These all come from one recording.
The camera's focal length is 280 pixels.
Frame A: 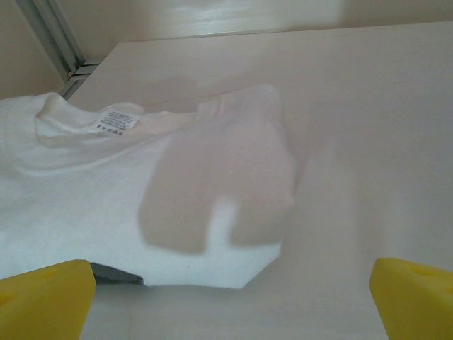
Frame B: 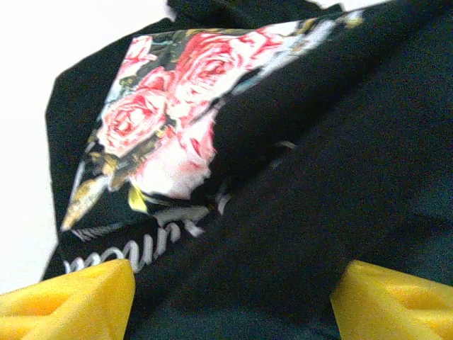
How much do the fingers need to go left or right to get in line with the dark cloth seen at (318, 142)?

2.8 centimetres to the right.

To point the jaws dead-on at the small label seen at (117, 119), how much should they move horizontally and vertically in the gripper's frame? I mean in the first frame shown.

9.3 centimetres to the left, then 1.0 centimetres up.

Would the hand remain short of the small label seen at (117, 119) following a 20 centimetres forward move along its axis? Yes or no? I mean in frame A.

No.

